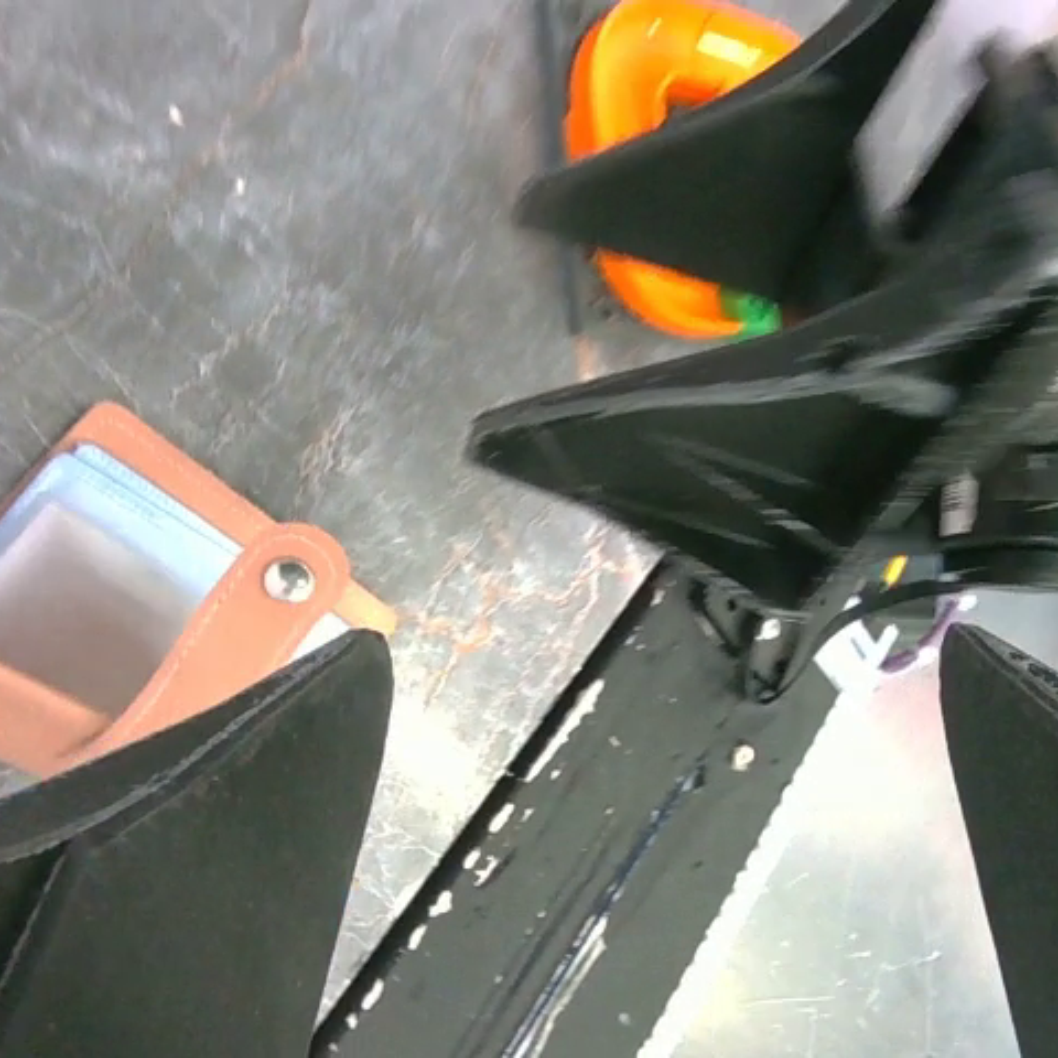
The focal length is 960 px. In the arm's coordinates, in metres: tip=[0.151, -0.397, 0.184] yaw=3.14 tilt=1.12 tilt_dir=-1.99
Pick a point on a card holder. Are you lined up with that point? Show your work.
Card holder: pixel (71, 660)
Where the gripper would land if it went straight down: (287, 633)
Error right in the picture ≈ -0.056 m
Error up in the picture ≈ -0.005 m
Picture right, in the arm's axes = (cos(yaw), sin(yaw)) = (cos(3.14), sin(3.14)) = (-1.000, 0.002)
Picture up, in the arm's axes = (-sin(yaw), cos(yaw)) = (-0.002, -1.000)
Move = error right · picture right + error up · picture up = -0.056 · (-1.000, 0.002) + (-0.005) · (-0.002, -1.000) = (0.056, 0.005) m
Goal = tip + move = (0.151, -0.397) + (0.056, 0.005) = (0.207, -0.392) m
Length of the move = √(0.056² + 0.005²) = 0.056 m
Lined up (within 0.02 m)? 0.056 ≥ 0.02, so no
